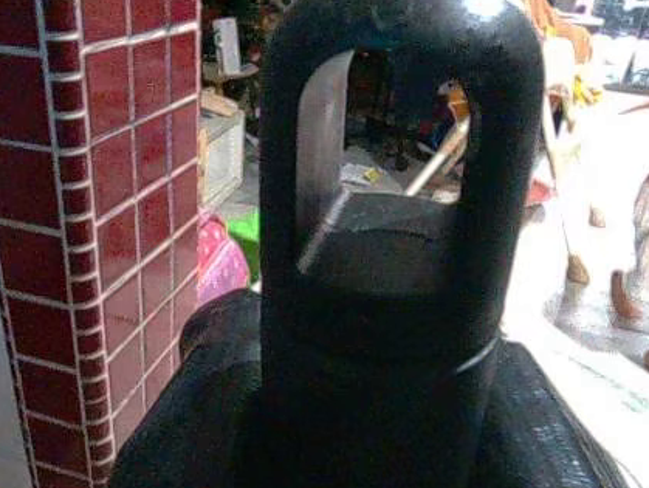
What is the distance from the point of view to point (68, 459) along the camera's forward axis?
1.433 ft

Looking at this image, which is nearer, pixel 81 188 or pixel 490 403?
pixel 490 403

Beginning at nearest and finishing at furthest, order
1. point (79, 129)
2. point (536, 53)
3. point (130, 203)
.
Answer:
point (536, 53)
point (79, 129)
point (130, 203)

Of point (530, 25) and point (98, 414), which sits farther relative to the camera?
point (98, 414)

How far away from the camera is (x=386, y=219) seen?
0.224 feet

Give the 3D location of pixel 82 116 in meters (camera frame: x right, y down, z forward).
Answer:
(-0.127, -0.067, 0.329)

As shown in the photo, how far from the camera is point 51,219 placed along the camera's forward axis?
34.8 cm

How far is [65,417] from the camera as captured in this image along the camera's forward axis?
417 mm

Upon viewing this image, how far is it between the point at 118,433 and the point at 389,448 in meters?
0.43

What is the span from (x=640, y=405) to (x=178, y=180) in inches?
49.57

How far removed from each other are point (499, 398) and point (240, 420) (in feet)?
0.09

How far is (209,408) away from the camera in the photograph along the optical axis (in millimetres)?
63

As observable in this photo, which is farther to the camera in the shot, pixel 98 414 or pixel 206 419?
pixel 98 414

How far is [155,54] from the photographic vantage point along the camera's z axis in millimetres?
392

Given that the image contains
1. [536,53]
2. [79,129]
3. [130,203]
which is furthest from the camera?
[130,203]

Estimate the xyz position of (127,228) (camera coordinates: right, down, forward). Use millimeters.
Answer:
(-126, -10, 399)

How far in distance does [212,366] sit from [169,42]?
37.7cm

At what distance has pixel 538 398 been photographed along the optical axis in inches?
2.66

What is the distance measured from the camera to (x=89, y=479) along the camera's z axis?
17.33 inches

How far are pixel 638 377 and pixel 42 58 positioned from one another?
4.883 ft

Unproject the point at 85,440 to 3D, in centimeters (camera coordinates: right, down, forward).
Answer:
(-16.5, 13.6, 42.2)

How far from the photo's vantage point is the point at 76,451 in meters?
0.43

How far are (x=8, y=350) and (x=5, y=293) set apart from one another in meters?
0.05
